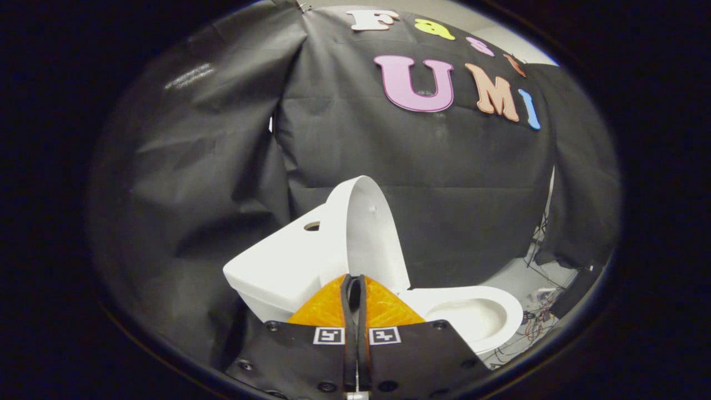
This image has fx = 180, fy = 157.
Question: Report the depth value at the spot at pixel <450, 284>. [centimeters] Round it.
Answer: About 76 cm.

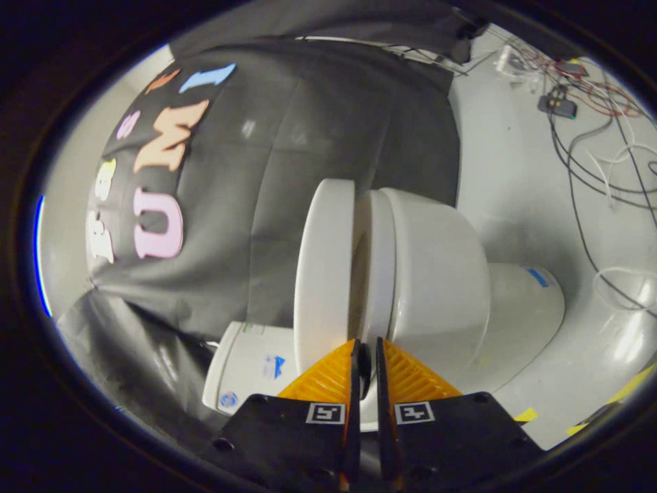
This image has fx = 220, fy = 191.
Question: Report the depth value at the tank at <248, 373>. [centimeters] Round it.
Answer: About 40 cm.

